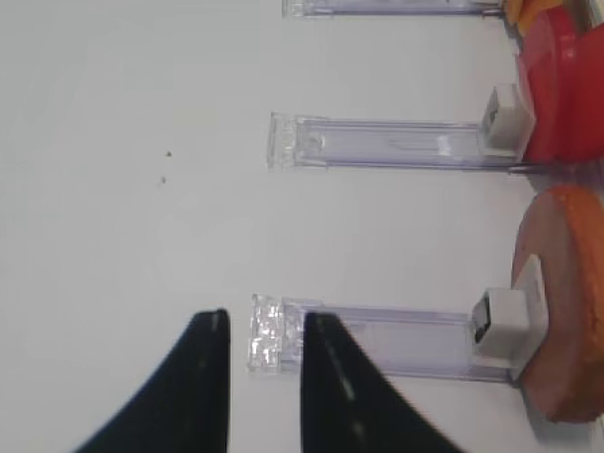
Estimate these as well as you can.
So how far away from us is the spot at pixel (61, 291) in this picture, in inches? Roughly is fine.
About 14 in
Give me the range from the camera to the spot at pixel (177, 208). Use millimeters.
About 382 mm
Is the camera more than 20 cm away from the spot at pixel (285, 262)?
Yes
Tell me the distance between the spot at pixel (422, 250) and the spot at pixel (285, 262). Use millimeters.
About 75 mm
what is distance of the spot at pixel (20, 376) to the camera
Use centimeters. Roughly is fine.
About 33 cm
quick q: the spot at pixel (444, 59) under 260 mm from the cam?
No
